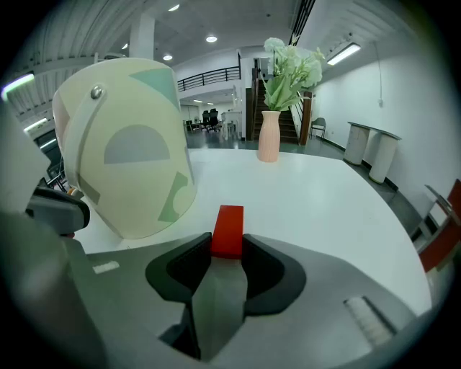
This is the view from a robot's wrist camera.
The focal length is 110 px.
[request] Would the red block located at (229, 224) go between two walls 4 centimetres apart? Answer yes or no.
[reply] Yes.
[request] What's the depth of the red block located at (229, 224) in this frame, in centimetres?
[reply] 11.3 centimetres.
